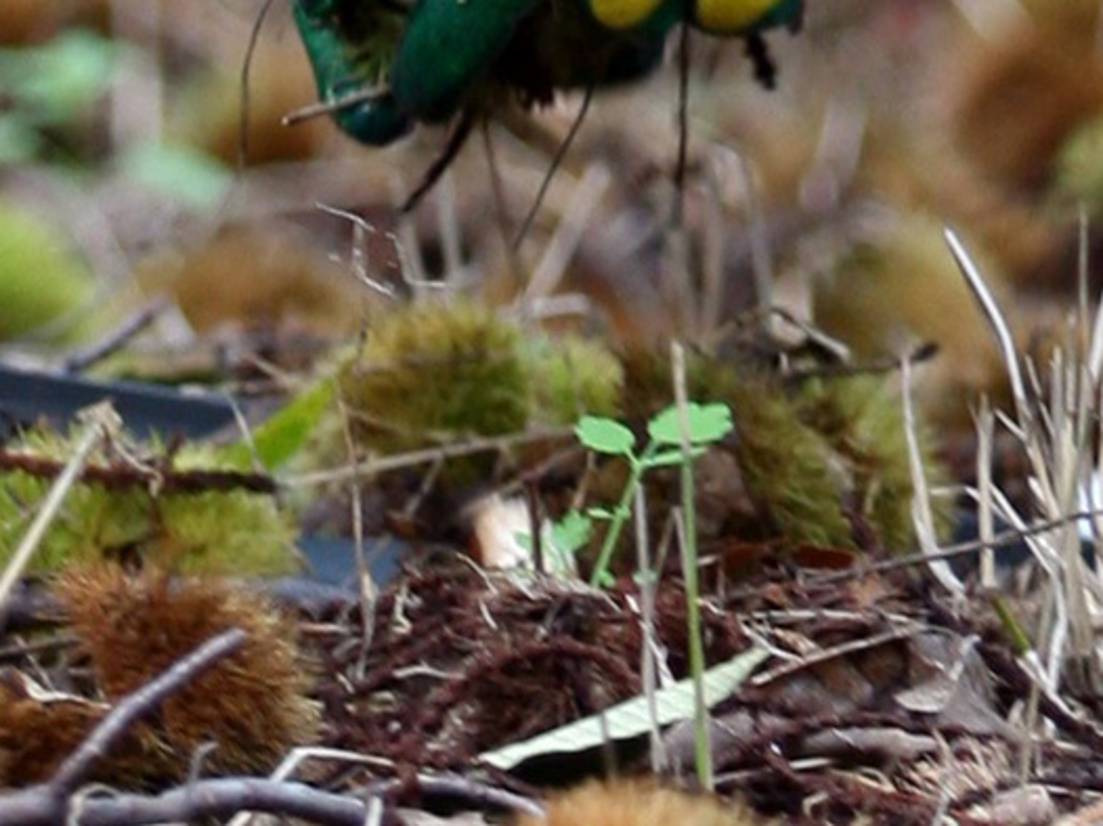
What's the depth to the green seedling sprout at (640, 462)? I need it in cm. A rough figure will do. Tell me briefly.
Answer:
About 86 centimeters from the camera.
